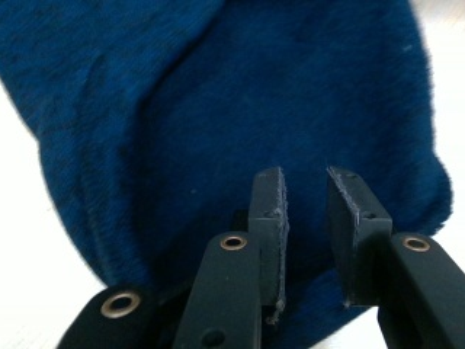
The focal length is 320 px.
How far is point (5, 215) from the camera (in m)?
0.118
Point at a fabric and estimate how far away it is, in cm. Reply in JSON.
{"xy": [178, 95], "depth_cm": 13.1}
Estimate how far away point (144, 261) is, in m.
0.100
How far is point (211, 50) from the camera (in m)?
0.143
